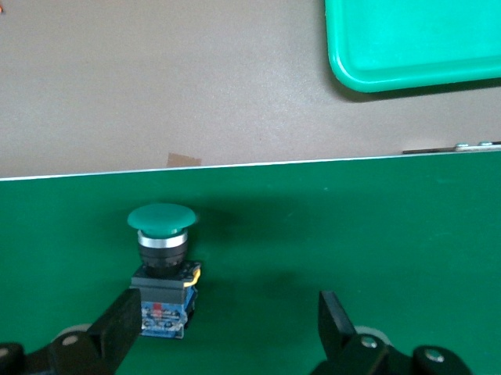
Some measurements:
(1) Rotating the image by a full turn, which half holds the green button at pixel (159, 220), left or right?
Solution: Left.
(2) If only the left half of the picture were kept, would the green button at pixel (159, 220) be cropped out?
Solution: No.
